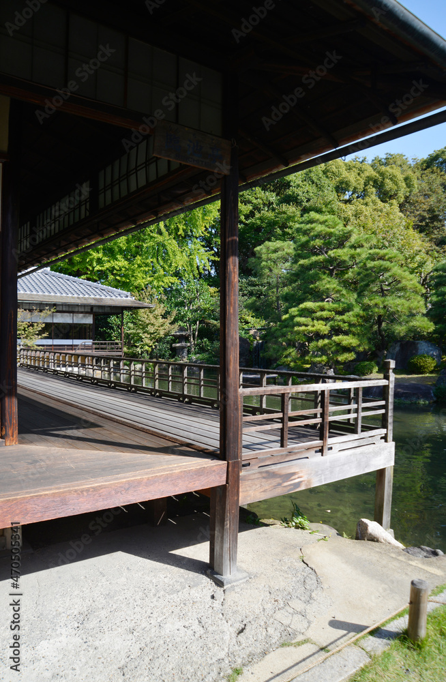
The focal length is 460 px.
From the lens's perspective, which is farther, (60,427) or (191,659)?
(60,427)

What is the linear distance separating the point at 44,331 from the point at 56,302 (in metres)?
3.20

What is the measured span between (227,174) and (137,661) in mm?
4270

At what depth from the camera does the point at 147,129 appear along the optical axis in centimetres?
397

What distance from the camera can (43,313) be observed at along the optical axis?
840 inches

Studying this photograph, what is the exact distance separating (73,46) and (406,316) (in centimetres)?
1998

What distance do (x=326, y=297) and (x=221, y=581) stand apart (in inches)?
730

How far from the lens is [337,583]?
189 inches

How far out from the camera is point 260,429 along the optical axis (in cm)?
515

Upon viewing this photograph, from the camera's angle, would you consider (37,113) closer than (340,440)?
Yes

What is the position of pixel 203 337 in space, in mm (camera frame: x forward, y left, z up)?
(35469, 1510, 238)

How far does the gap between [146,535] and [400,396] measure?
17411 mm

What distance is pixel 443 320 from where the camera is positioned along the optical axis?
24.1 meters

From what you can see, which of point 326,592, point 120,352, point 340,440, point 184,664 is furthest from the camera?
point 120,352

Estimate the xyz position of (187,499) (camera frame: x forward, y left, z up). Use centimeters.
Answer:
(753, 58, -262)

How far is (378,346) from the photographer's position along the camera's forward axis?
82.8ft

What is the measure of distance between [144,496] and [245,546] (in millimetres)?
2066

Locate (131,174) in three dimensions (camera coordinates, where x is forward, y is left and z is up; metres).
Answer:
(6.21, 1.24, 2.27)

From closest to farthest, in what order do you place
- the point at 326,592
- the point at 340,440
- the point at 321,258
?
the point at 326,592
the point at 340,440
the point at 321,258

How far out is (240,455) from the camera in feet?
15.7

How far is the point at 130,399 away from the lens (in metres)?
9.45

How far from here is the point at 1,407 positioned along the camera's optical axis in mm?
4707

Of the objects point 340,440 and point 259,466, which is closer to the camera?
point 259,466
